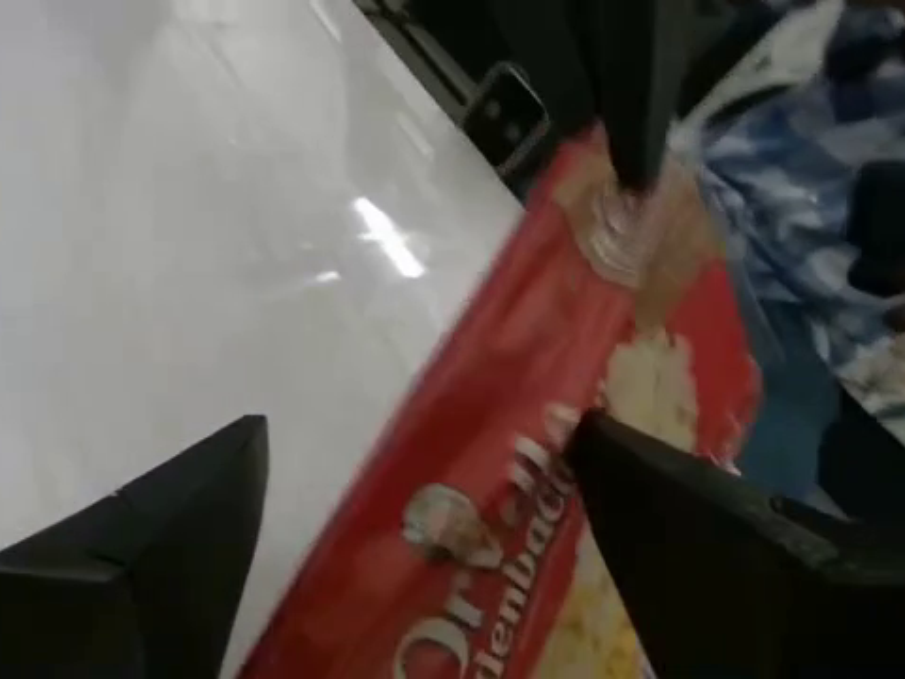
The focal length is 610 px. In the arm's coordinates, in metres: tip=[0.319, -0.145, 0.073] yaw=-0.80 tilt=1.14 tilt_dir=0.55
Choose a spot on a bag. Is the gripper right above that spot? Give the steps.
Bag: pixel (553, 470)
Spot straight below the gripper: (425, 452)
Error right in the picture ~ 0.015 m
Error up in the picture ~ -0.008 m
Picture right, in the arm's axes = (cos(yaw), sin(yaw)) = (cos(-0.80), sin(-0.80)) = (0.697, -0.717)
Picture up, in the arm's axes = (-sin(yaw), cos(yaw)) = (0.717, 0.697)
Move = error right * picture right + error up * picture up = 0.015 * (0.697, -0.717) + (-0.008) * (0.717, 0.697) = (0.005, -0.016) m
New position = tip + move = (0.319, -0.145) + (0.005, -0.016) = (0.324, -0.161) m
Length of the move = sqrt(0.005**2 + (-0.016)**2) = 0.017 m
Lined up (within 0.02 m)? 0.017 < 0.02, so yes
